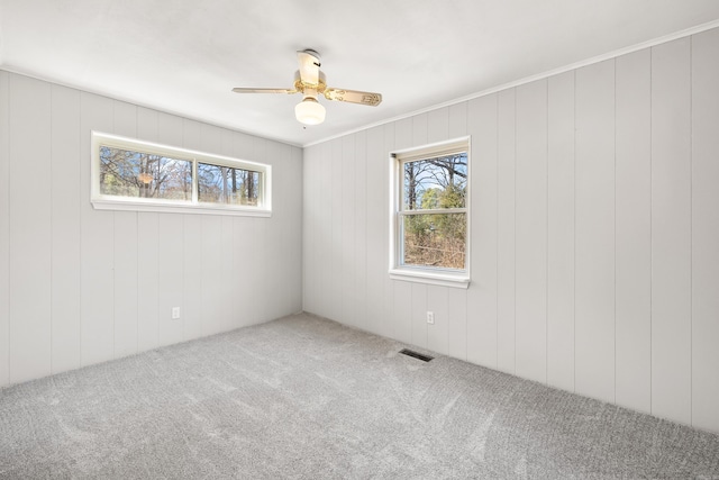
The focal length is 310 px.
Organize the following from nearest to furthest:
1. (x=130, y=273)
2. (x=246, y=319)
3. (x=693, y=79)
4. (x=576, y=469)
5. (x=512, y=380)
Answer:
(x=576, y=469) → (x=693, y=79) → (x=512, y=380) → (x=130, y=273) → (x=246, y=319)

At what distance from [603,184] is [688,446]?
163 centimetres

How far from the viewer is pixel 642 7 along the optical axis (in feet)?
5.61

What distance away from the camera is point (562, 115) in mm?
2373

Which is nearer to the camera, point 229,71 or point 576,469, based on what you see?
point 576,469

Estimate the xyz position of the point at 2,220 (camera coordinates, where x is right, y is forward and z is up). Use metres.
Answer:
(-2.70, 2.36, 0.14)

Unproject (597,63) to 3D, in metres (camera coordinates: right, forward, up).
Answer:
(1.69, 2.22, 1.26)

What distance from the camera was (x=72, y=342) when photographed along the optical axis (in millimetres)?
2689

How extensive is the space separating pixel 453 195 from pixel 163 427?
2.95 metres

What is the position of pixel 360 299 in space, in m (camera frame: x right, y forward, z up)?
(0.01, 3.81, -0.73)

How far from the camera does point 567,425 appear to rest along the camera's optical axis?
77.5 inches

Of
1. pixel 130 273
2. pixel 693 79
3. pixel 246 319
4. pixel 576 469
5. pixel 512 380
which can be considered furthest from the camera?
pixel 246 319

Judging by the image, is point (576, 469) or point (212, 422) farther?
point (212, 422)

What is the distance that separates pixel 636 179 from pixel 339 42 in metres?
2.17

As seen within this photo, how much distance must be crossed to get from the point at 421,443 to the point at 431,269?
178 centimetres

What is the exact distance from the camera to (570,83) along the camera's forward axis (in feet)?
7.65

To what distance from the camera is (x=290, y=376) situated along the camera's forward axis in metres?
2.64

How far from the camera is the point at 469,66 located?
2334 millimetres

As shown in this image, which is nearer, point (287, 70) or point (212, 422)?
point (212, 422)

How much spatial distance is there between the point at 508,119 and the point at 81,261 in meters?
3.87

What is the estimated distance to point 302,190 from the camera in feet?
14.7

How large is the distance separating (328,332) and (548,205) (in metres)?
2.62

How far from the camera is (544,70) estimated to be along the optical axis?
238cm
